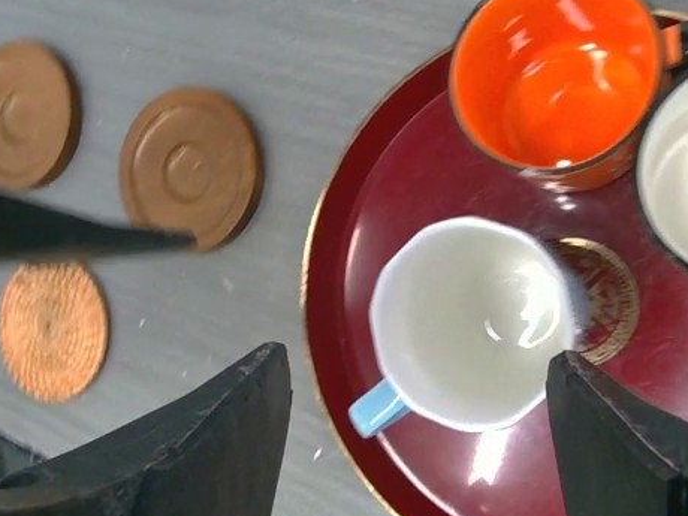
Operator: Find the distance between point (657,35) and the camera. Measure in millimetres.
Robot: 242 mm.
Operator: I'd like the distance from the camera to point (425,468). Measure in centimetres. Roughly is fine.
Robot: 37 cm.
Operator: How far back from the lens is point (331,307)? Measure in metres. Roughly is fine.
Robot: 0.39 m.
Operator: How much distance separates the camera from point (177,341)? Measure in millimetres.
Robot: 457 mm.
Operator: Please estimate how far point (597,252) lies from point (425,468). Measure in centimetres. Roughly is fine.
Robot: 16 cm.
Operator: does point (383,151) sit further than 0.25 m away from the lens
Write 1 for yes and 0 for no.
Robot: 1
